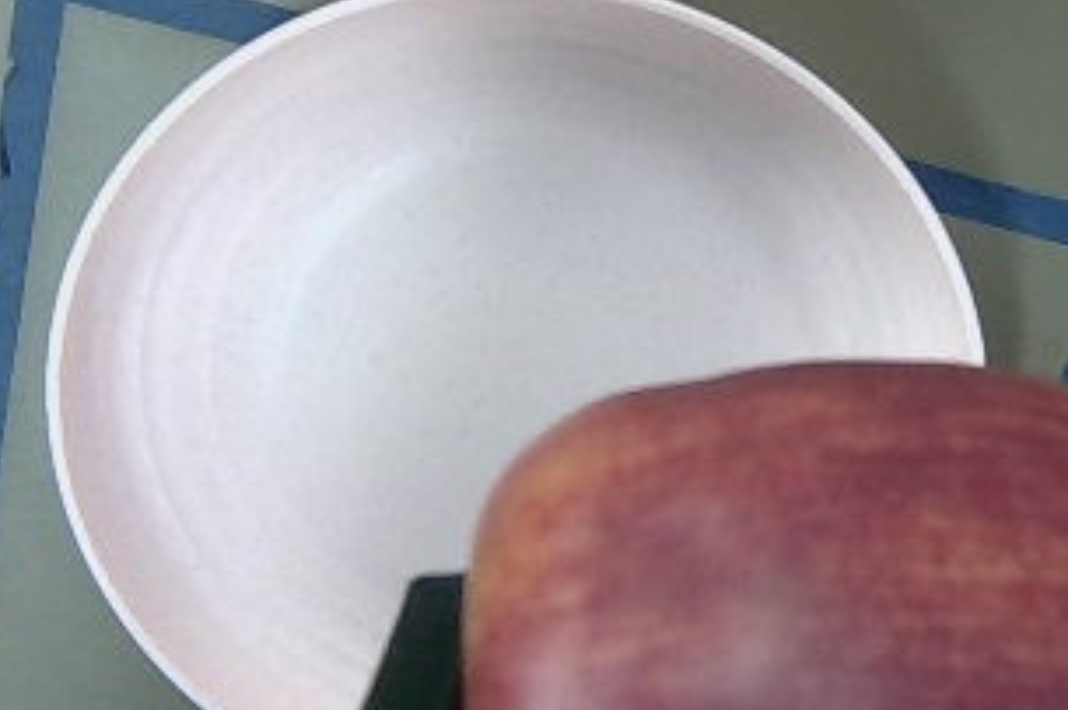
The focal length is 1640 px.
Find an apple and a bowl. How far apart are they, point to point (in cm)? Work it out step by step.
Apple: pixel (880, 697), depth ~ 11.8 cm
Bowl: pixel (449, 211), depth ~ 35.1 cm
Offset across the image ~ 8.2 cm
Depth offset = 35.1 - 11.8 = 23.3 cm
Distance = sqrt(offset across the image**2 + depth offset**2) = sqrt(8.2**2 + 23.3**2) = 24.7 cm
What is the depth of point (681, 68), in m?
0.331
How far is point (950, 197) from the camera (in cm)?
35.9
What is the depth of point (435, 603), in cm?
14.3
